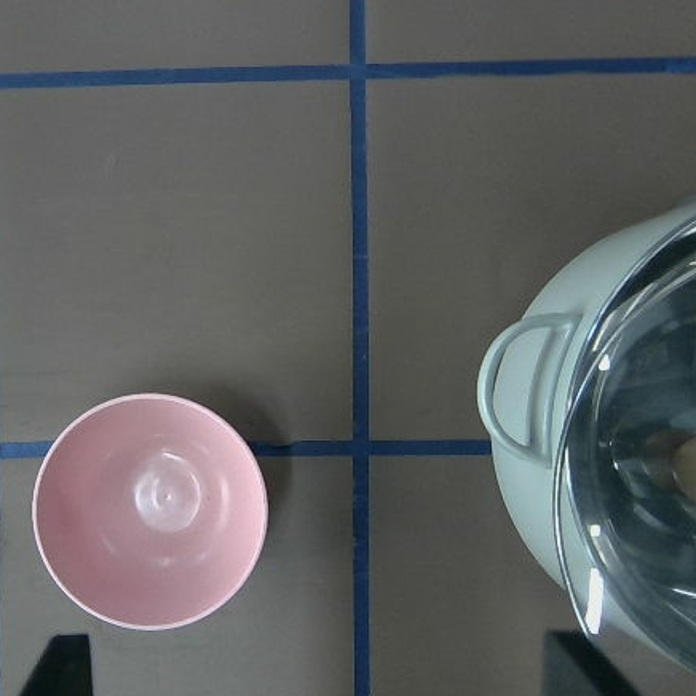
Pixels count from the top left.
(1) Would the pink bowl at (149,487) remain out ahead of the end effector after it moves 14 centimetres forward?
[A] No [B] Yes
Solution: B
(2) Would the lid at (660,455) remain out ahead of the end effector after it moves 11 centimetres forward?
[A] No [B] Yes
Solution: B
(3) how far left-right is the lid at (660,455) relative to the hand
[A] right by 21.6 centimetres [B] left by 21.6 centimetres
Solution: A
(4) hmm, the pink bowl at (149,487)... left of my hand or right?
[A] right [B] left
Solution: B
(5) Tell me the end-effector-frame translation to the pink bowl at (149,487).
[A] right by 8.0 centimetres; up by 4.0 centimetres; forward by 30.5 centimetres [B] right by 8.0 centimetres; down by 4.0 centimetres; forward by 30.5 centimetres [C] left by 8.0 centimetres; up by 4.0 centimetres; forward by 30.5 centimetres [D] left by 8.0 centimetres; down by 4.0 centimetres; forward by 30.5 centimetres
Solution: D
